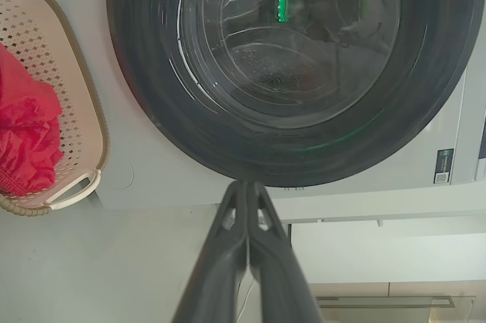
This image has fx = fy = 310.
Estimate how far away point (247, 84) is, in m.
0.448
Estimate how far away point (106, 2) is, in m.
0.384
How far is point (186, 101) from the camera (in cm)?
42.1
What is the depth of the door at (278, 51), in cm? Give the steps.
True size: about 43.6 cm
Opposite edges: (115, 51), (471, 51)
Size in the image = 471 - 115 = 356 px
Distance from the camera = focal length * true size / size in the image = 310 * 43.6 / 356 = 38.0 cm
